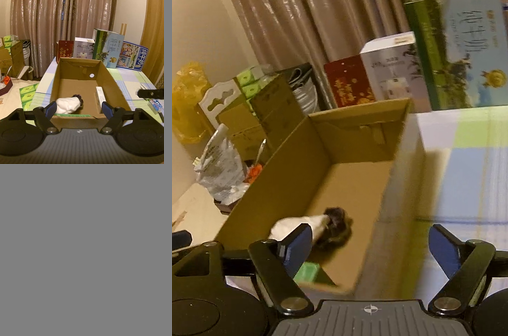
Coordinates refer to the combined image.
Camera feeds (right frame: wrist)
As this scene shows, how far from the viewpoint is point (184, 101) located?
127.9 cm

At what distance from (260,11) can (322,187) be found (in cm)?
169.2

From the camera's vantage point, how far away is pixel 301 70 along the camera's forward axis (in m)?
1.529

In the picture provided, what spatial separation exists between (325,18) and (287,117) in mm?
664

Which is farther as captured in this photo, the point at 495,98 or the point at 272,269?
the point at 495,98

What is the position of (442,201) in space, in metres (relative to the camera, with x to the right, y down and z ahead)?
(0.159, 0.053, 0.382)

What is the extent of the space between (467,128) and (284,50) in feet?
5.360

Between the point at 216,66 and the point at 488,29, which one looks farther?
the point at 216,66

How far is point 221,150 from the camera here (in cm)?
112.7

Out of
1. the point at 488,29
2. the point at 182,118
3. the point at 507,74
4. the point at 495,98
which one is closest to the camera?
the point at 488,29

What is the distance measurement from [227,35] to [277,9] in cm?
46.4

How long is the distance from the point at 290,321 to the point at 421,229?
33.9 centimetres

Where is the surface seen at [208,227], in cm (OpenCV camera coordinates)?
(-62.1, 27.6, 109.0)

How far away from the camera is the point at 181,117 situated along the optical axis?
4.309 feet

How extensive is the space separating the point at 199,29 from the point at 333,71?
1499 mm

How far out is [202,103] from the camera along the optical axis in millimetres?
1309

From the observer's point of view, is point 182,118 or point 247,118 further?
point 182,118

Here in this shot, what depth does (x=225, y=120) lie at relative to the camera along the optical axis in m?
1.212

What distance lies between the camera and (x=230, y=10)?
163.0cm

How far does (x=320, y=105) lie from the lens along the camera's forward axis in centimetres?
179.9

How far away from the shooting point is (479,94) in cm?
51.4

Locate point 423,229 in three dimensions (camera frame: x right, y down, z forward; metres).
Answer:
(0.121, 0.091, 0.358)

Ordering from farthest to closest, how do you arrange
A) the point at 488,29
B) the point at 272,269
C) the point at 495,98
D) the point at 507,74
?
1. the point at 495,98
2. the point at 507,74
3. the point at 488,29
4. the point at 272,269
